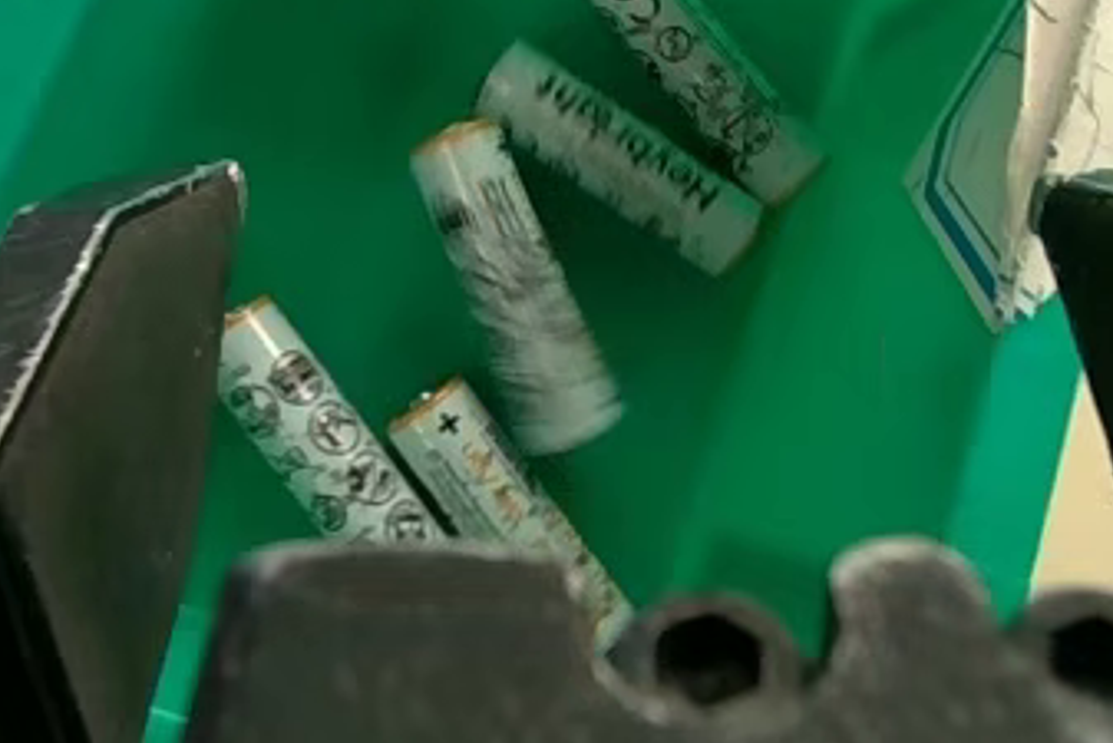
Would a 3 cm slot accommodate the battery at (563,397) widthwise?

yes

